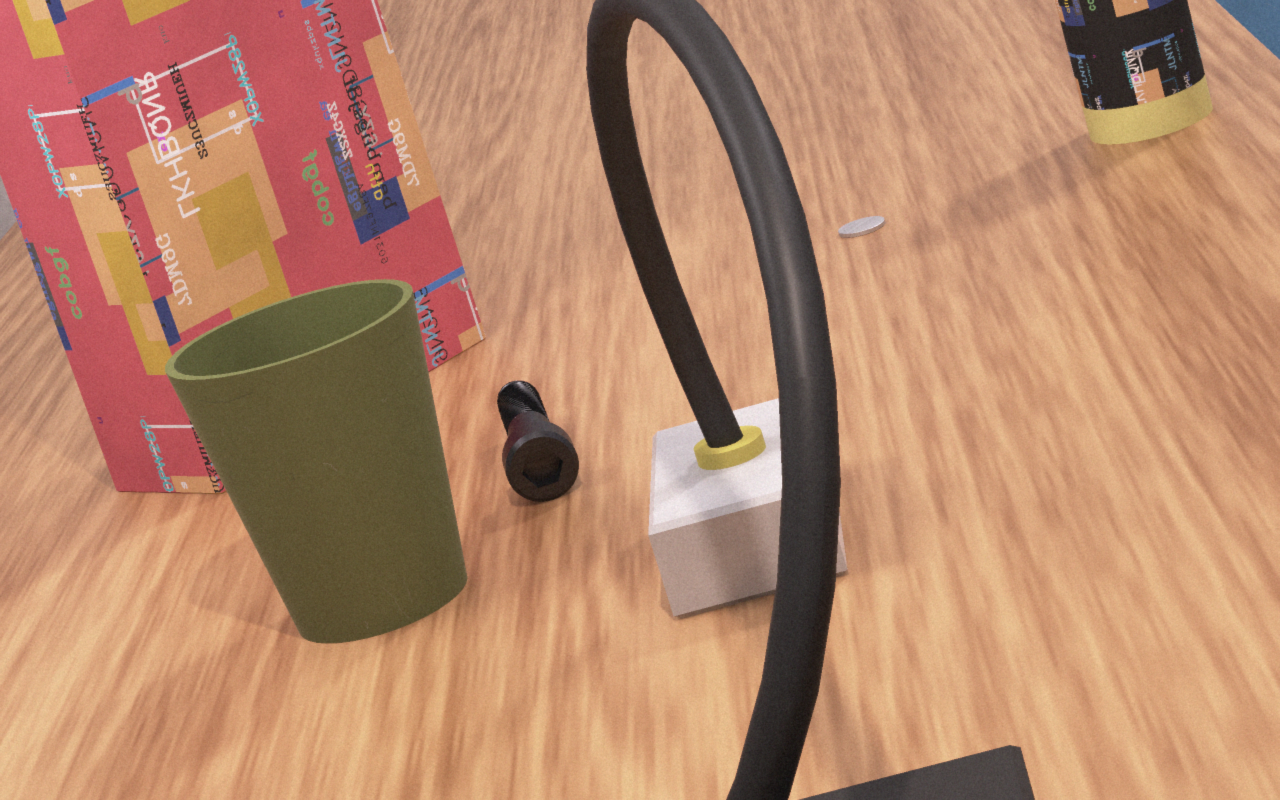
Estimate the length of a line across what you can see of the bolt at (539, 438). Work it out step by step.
Actual span ~ 2.1 cm
Edges: (503, 449), (563, 431)
Span in pixels = sqrt((563 - 503)**2 + (449 - 431)**2) = 63 px
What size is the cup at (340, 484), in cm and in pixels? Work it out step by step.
Actual span ~ 11.6 cm
Edges: (279, 301), (389, 631)
Span in pixels = sqrt((389 - 279)**2 + (631 - 301)**2) = 348 px
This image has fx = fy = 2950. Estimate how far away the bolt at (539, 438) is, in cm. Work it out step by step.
Distance from the camera = focal length * actual span / span in pixels = 2950 * 2.1 / 63 = 98.3 cm
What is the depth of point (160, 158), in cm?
108.7
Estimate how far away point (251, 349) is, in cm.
94.6
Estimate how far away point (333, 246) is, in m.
1.148
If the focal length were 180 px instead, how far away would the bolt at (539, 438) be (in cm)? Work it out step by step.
Distance from the camera = focal length * actual span / span in pixels = 180 * 2.1 / 63 = 6.0 cm
